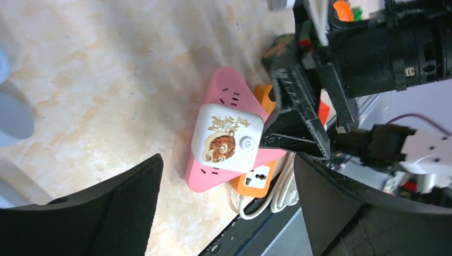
Q1. Moving your eyes upward from the bottom of the picture, which do you hit first: the white cube plug near (228,137) or the pink power strip near (224,96)?
A. the pink power strip
B. the white cube plug
A1. B. the white cube plug

Q2. Does a band rising from the image's bottom edge touch the pink power strip near (224,96) before it touches the white cube plug near (228,137)?
A. yes
B. no
A2. B. no

